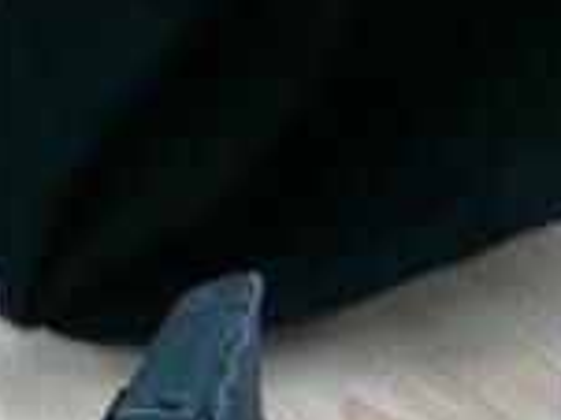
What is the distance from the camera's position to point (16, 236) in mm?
198

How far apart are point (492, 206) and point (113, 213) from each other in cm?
9.6

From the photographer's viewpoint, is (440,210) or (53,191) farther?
(440,210)

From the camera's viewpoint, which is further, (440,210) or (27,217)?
(440,210)

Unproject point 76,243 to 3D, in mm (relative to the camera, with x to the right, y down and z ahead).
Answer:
(-48, 8, 199)

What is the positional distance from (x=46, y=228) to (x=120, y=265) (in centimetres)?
2.8

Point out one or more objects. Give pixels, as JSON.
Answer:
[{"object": "cap", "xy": [347, 46]}]

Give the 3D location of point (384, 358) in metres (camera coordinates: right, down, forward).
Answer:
(0.029, 0.041, 0.217)

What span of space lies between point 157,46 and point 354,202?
8.1 centimetres

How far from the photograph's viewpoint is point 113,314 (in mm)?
228

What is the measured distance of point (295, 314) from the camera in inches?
8.83

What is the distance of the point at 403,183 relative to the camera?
0.216 metres

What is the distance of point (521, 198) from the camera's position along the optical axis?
21.0cm

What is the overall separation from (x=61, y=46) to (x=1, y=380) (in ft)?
0.362

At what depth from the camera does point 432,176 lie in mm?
213

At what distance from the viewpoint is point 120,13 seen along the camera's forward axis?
0.158m

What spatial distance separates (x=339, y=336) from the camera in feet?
0.741
